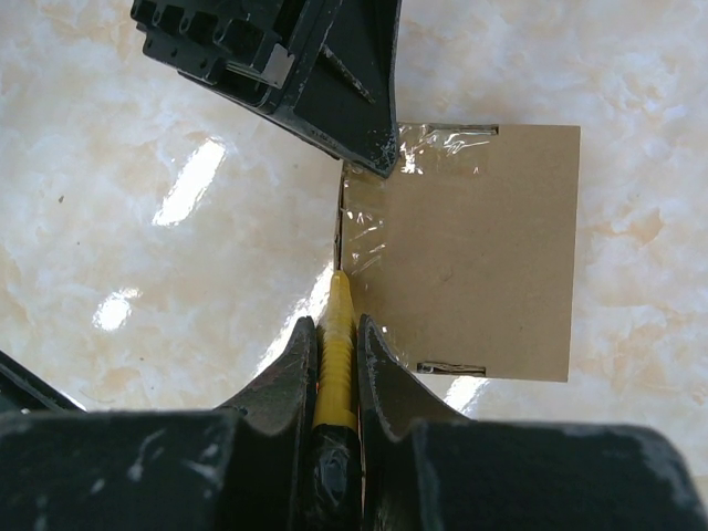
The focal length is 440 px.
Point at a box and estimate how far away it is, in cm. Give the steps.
Location: (476, 254)
Endpoints: (449, 374), (462, 127)
Size in the image = sqrt((462 - 449)^2 + (374 - 127)^2) = 247 px
Real size: about 10.7 cm
Distance = focal length * real size / size in the image = 440 * 10.7 / 247 = 19.1 cm
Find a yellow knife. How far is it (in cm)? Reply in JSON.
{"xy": [337, 297], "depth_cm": 15.4}
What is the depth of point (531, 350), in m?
0.186
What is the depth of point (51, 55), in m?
0.263
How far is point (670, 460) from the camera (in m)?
0.032
